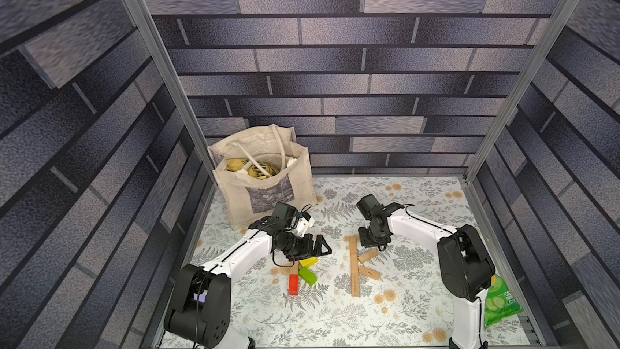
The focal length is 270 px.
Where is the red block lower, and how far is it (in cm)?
(293, 287), 88.5 cm
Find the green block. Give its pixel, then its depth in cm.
(306, 274), 92.0 cm
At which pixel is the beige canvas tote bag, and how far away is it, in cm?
(258, 170), 91.5 cm
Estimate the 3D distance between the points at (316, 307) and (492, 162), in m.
0.916
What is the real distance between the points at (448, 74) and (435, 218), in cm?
53.8
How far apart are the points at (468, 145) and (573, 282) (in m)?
0.629
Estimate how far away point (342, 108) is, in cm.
101.7
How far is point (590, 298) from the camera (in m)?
0.689
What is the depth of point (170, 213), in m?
0.922
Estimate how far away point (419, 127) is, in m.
1.088
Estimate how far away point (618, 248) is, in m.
0.621
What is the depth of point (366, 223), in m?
1.072
